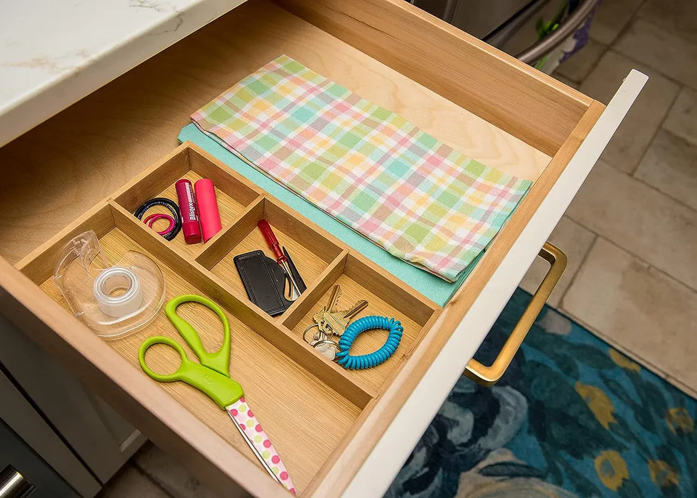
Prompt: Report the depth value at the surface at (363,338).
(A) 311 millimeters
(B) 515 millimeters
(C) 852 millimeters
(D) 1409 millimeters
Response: C

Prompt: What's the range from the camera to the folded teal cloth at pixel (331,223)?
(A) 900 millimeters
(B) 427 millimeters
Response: A

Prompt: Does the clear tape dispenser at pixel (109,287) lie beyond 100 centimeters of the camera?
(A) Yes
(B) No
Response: B

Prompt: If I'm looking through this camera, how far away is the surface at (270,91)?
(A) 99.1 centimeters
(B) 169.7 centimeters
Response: A

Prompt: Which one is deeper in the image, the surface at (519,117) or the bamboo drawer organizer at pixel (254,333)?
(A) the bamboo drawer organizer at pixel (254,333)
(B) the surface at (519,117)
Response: B

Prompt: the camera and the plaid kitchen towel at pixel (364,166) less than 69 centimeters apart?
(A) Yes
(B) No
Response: B

